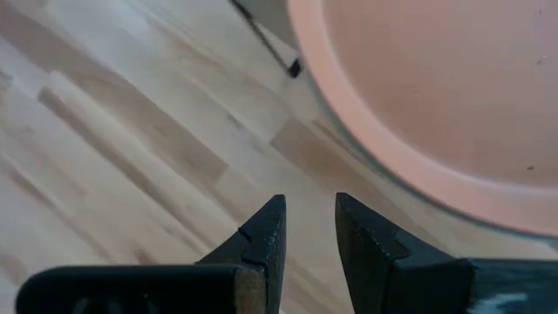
Between the surface at (x=285, y=300) and the surface at (x=274, y=300), the lens is nearest to the surface at (x=274, y=300).
The Euclidean distance from the surface at (x=6, y=168) to the surface at (x=59, y=67) measures 5.7 in.
The camera is separated from the surface at (x=230, y=242) by 2.6 in.
In this photo, of the surface at (x=226, y=262) and the surface at (x=131, y=51), the one closer to the camera is the surface at (x=226, y=262).
